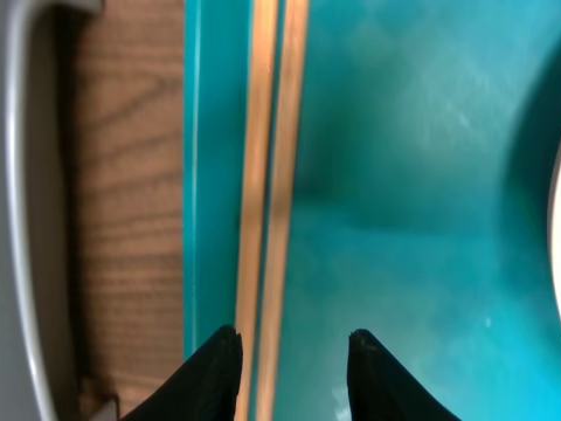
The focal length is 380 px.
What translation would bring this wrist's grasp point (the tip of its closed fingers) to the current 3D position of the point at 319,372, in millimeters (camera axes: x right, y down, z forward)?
(12, 27, 48)

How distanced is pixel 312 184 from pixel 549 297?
86 mm

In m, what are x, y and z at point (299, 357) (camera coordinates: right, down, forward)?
(0.007, 0.055, 0.143)

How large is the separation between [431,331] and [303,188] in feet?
0.22

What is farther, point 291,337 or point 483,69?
point 291,337

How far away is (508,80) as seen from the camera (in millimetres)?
110

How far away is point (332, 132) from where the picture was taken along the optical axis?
0.409 ft

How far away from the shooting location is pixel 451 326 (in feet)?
0.42

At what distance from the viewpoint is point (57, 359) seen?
141 mm

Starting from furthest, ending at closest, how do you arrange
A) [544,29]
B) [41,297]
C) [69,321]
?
[69,321] → [41,297] → [544,29]

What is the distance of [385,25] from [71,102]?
116 mm

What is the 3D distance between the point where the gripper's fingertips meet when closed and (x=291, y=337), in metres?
0.05

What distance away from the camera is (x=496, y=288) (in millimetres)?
123

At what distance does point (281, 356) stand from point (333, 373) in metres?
0.02

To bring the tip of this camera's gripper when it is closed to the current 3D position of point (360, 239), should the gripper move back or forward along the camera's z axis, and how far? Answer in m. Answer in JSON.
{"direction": "forward", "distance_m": 0.034}

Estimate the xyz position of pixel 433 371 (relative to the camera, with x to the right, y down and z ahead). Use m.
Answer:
(0.055, 0.058, 0.133)

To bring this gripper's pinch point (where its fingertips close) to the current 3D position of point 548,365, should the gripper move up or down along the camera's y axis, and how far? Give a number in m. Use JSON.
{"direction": "down", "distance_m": 0.019}

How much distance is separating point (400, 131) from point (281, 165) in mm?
40

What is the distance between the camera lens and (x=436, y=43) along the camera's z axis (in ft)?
0.37

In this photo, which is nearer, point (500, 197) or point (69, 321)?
point (500, 197)

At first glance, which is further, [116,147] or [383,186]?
[116,147]

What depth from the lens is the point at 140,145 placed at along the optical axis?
0.14 m

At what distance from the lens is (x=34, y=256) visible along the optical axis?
125mm

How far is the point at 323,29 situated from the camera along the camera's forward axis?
0.12 m

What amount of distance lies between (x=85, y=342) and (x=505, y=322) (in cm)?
16.5

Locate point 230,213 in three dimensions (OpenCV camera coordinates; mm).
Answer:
(-17, 1, 132)

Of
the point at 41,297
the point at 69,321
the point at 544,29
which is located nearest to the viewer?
the point at 544,29
